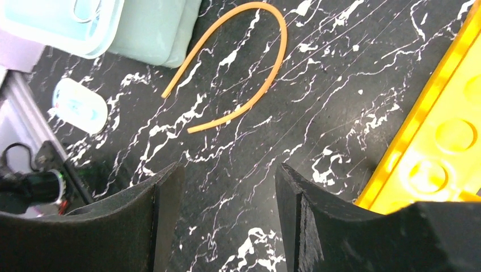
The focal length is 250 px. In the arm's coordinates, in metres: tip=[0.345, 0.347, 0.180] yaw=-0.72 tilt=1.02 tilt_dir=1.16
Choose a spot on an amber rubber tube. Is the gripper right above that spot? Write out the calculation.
Amber rubber tube: at (226, 17)
Spot straight below the gripper: (292, 162)
Offset right in the image ≈ -0.082 m
Offset up in the image ≈ 0.195 m
Image right, in the arm's axes = (cos(yaw), sin(yaw)) = (cos(-0.72), sin(-0.72)) = (0.752, -0.659)
Image up, in the arm's axes = (-sin(yaw), cos(yaw)) = (0.659, 0.752)
Move = offset right × image right + offset up × image up = -0.082 × (0.752, -0.659) + 0.195 × (0.659, 0.752) = (0.067, 0.201) m
New position = tip + move = (0.345, 0.347) + (0.067, 0.201) = (0.412, 0.548) m
Distance to move = √(0.067² + 0.201²) = 0.212 m
Lined up (within 0.02 m)? 0.212 ≥ 0.02, so no
